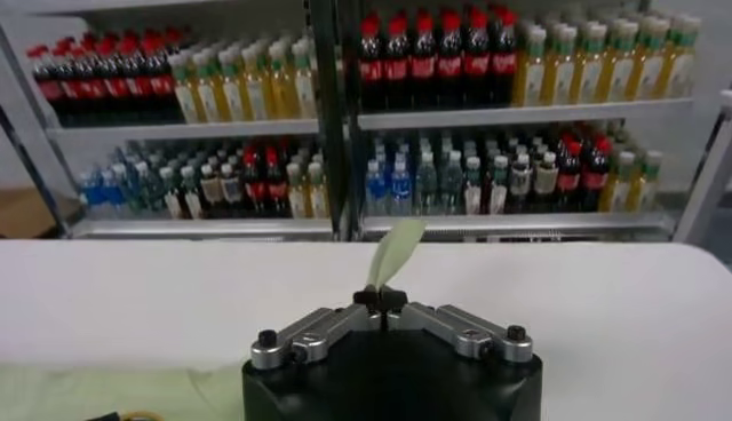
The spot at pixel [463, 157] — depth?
approximately 115.5 centimetres
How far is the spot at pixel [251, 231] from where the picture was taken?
approximately 120.1 centimetres
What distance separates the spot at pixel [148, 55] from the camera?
approximately 106.5 centimetres
